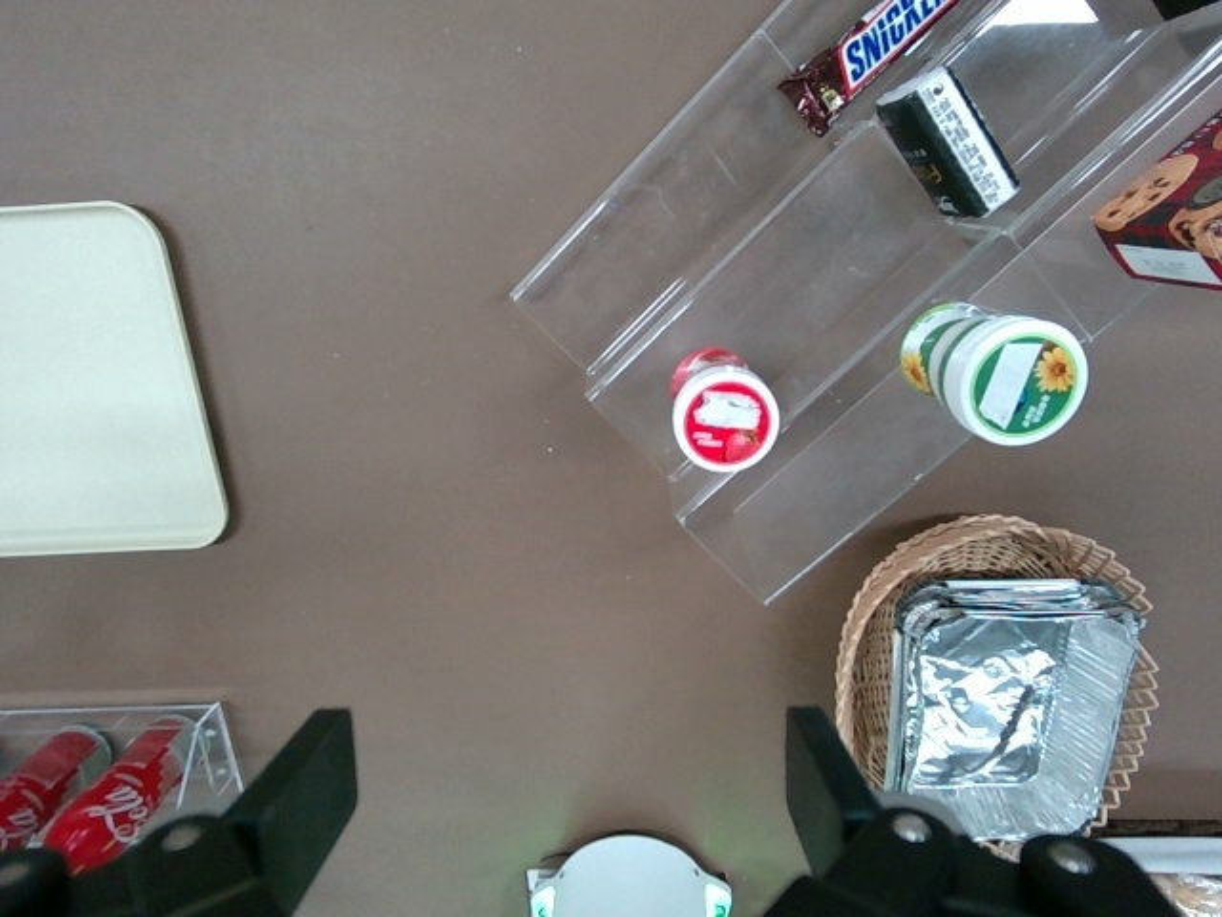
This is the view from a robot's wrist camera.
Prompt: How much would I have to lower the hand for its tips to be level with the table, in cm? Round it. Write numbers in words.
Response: forty-one centimetres

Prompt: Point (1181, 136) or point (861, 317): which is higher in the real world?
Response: point (1181, 136)

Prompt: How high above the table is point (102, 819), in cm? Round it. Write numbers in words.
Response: fourteen centimetres

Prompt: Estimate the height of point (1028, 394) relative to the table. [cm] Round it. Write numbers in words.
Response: twenty-three centimetres

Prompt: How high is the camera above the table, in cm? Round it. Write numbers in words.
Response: fifty-four centimetres

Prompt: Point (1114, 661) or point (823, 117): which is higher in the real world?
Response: point (1114, 661)

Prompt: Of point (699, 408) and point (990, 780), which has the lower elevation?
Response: point (990, 780)

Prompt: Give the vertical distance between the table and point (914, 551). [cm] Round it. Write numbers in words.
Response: four centimetres

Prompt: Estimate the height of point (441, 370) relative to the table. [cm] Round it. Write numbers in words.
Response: zero centimetres

